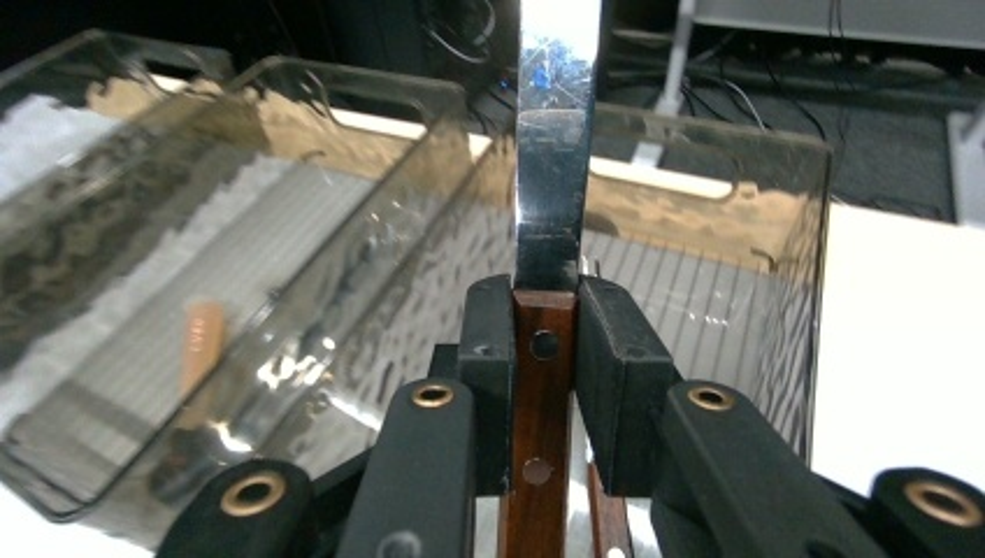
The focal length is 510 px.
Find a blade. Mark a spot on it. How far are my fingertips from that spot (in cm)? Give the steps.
Where the fingertips would meet: at (532, 308), depth ≈ 11.2 cm
Blade: at (544, 156), depth ≈ 8.4 cm
Ahead = object depth − fingertip depth = 8.4 − 11.2 = -2.8 cm
Right of the fingertips ≈ 0.0 cm
Down from the fingertips ≈ -2.7 cm
Straight-line distance = √(ahead² + right² + down²) = √((-2.8)² + 0.0² + (-2.7)²) = 3.9 cm
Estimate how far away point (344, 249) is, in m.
0.229
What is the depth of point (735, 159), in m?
0.257
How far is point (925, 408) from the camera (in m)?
0.223
